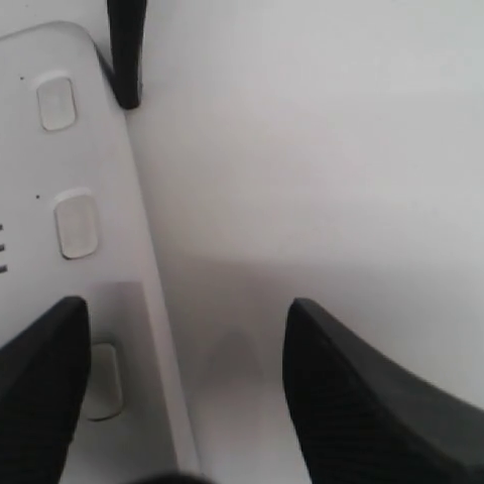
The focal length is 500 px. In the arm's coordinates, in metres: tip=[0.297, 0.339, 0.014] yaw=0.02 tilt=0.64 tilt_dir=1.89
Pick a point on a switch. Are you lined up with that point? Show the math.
Switch: at (104, 378)
Going straight down, the gripper lands at: (203, 358)
Gap right in the picture ~ -0.021 m
Gap up in the picture ~ -0.006 m
Picture right, in the arm's axes = (cos(yaw), sin(yaw)) = (cos(0.02), sin(0.02)) = (1.000, 0.020)
Picture up, in the arm's axes = (-sin(yaw), cos(yaw)) = (-0.020, 1.000)
Move = gap right * picture right + gap up * picture up = -0.021 * (1.000, 0.020) + (-0.006) * (-0.020, 1.000) = (-0.021, -0.006) m
New position = tip + move = (0.297, 0.339) + (-0.021, -0.006) = (0.276, 0.333) m
Length of the move = sqrt((-0.021)**2 + (-0.006)**2) = 0.022 m
Lined up (within 0.02 m)? 0.022 >= 0.02, so no
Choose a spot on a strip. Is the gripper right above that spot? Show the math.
Strip: at (11, 192)
Going straight down, the gripper lands at: (203, 358)
Gap right in the picture ~ -0.054 m
Gap up in the picture ~ 0.046 m
Picture right, in the arm's axes = (cos(yaw), sin(yaw)) = (cos(0.02), sin(0.02)) = (1.000, 0.020)
Picture up, in the arm's axes = (-sin(yaw), cos(yaw)) = (-0.020, 1.000)
Move = gap right * picture right + gap up * picture up = -0.054 * (1.000, 0.020) + 0.046 * (-0.020, 1.000) = (-0.055, 0.045) m
New position = tip + move = (0.297, 0.339) + (-0.055, 0.045) = (0.242, 0.384) m
Length of the move = sqrt((-0.055)**2 + 0.045**2) = 0.071 m
Lined up (within 0.02 m)? 0.071 >= 0.02, so no
